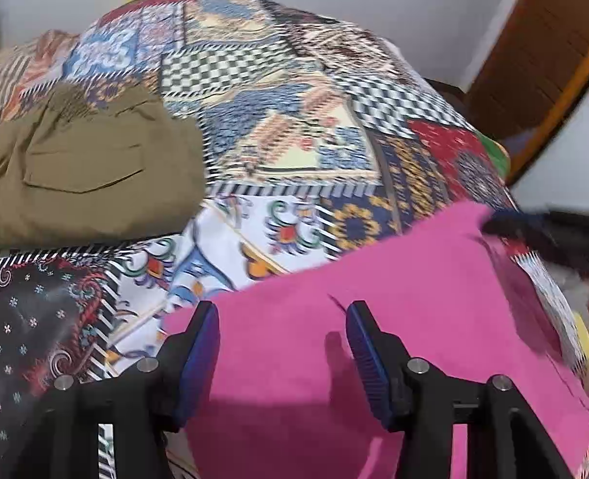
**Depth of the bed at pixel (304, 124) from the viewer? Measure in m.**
That's 0.265 meters.

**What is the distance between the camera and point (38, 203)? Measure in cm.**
Maybe 17.4 centimeters.

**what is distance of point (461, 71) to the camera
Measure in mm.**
1767 millimeters or so.

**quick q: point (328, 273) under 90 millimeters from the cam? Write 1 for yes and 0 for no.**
0

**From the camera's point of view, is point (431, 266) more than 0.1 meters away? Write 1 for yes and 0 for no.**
1

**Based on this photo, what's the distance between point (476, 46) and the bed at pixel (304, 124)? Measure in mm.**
Approximately 2279 millimeters.

